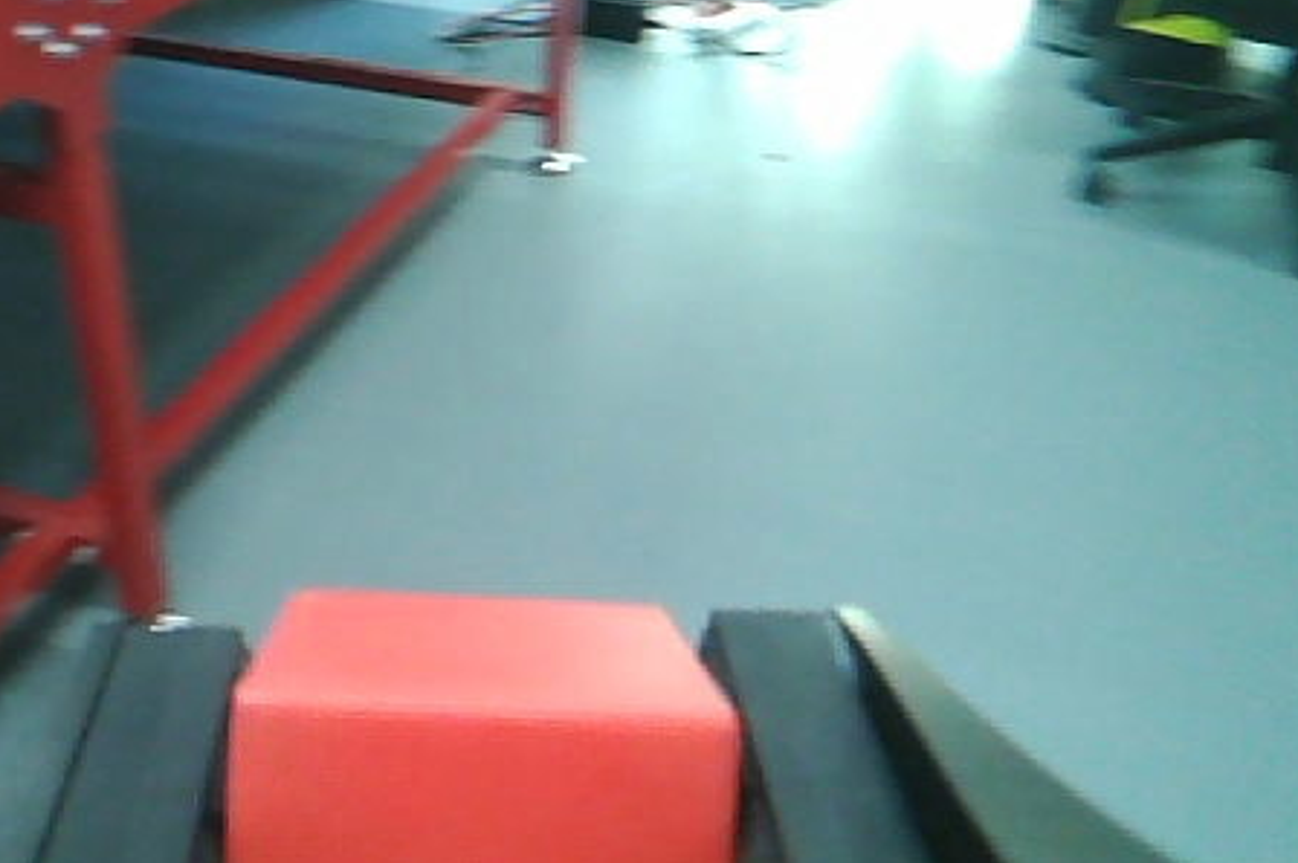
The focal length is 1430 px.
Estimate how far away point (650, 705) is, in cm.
9.4
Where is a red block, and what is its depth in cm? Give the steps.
Location: (479, 789)
Edge pixels: (230, 828), (731, 828)
Size in pixels = 731 − 230 = 501 px
Physical size ≈ 3.3 cm
Distance = focal length × physical size / size in pixels = 1430 × 3.3 / 501 = 9.4 cm
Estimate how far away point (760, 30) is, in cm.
324.8
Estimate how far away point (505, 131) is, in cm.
276.8
